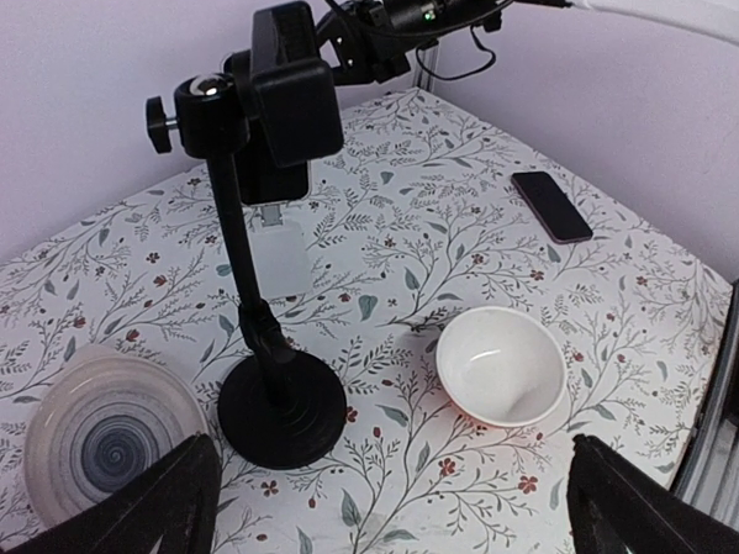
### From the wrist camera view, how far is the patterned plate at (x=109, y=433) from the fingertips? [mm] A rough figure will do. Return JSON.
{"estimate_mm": 329}

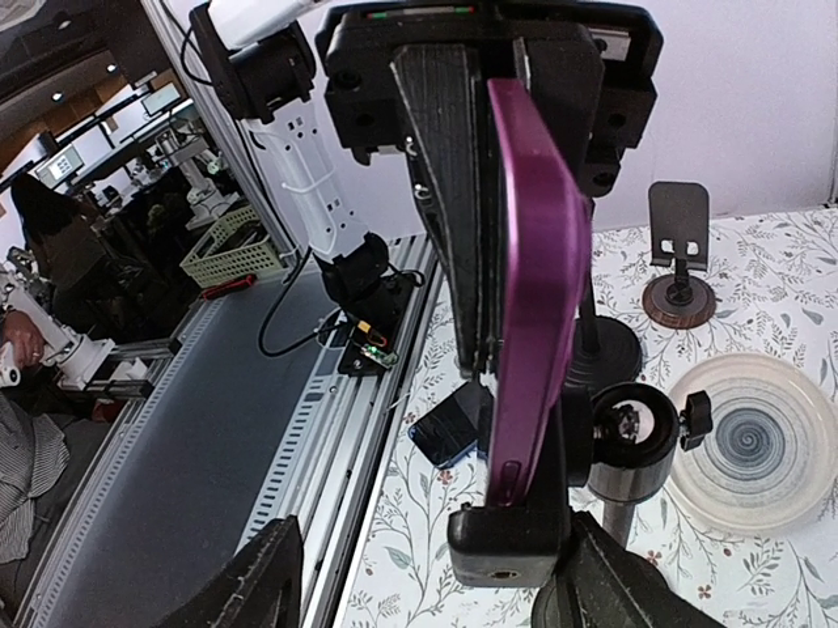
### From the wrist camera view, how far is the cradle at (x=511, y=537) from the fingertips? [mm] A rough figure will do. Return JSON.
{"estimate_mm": 24}

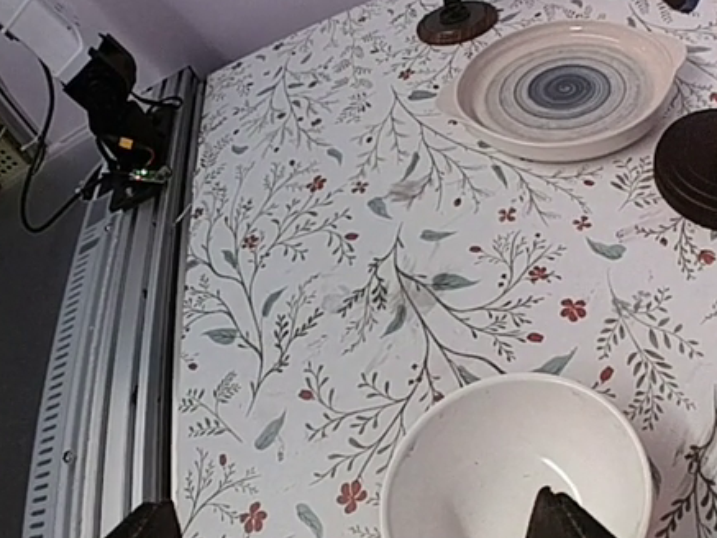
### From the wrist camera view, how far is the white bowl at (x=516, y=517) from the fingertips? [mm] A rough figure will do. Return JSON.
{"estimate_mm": 188}

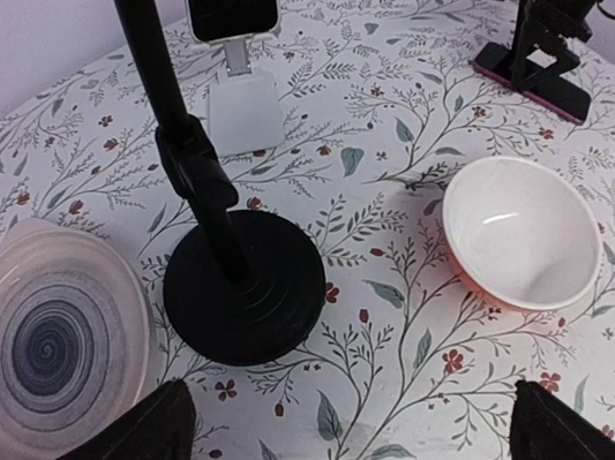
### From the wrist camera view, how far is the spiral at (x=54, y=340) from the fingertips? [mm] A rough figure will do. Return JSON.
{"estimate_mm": 245}

